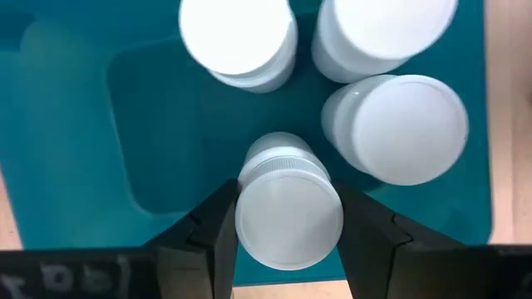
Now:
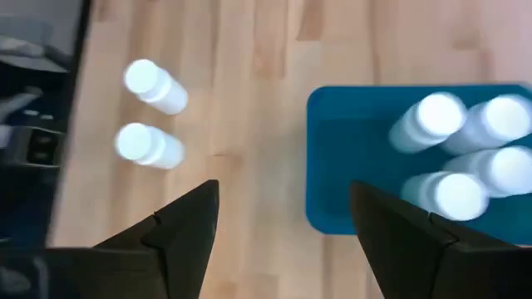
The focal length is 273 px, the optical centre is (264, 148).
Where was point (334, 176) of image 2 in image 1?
[154, 151]
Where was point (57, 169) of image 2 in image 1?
out of view
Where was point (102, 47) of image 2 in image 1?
out of view
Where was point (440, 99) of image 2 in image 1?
out of view
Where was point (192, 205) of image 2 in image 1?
on the gripper
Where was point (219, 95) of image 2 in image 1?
out of view
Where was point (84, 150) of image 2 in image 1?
out of view
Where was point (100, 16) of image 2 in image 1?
out of view
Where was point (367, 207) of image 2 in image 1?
on the gripper
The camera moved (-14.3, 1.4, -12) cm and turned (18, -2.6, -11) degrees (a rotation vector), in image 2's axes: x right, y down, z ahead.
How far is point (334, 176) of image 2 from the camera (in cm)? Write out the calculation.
In image 1: (154, 151)
Lens distortion: small
With the camera's turn undone = (154, 151) rotated by (-18, 2.6, 11) degrees = (157, 218)
Parallax in x = 157 - 334 = -177 px
Pixels from centre = 157 - 264 = -107 px
Depth = (focal length · move right - pixels from centre · move ahead) / parallax = (273 · (-14.3) - (-107) · (-12)) / (-177) = (-3903.9 - 1284) / (-177) = -5187.9 / (-177) = 29.3 cm
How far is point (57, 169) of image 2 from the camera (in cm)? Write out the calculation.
In image 1: out of view, so can't triangulate
Depth by eye ≈ 33.7 cm
